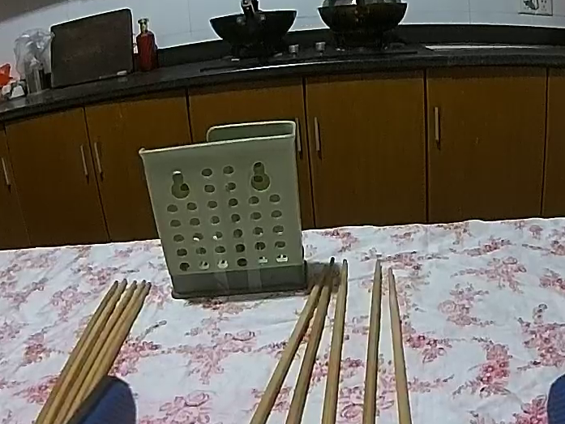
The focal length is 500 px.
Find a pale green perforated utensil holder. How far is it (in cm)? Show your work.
Position in the image: (230, 221)
Edge pixels: (153, 215), (299, 205)
Apparent span = sqrt((299 - 153)**2 + (215 - 205)**2) = 146 px
Real span ~ 13.3 cm
Distance = focal length * real span / apparent span = 500 * 13.3 / 146 = 45.5 cm
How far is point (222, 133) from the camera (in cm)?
45.4
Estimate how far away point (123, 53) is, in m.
1.933
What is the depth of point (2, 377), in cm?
34.0
